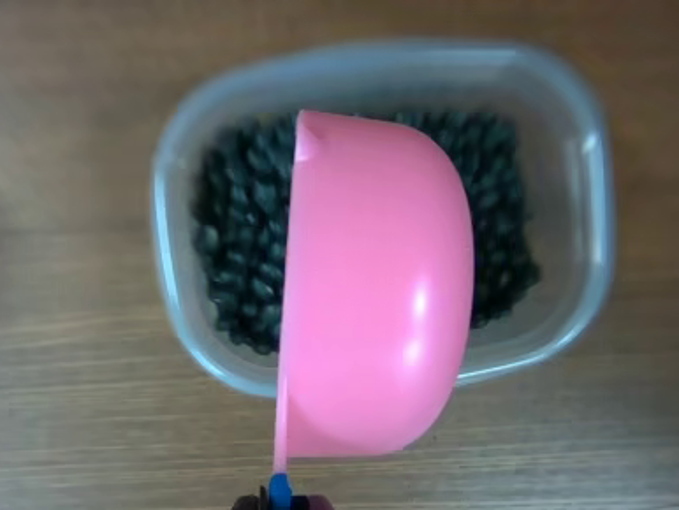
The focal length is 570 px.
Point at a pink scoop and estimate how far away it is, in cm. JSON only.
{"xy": [379, 292], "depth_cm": 9.0}
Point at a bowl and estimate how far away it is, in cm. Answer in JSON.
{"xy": [507, 78], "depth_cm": 20.4}
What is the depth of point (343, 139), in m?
0.098
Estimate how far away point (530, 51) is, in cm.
19.6
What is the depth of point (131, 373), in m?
0.274
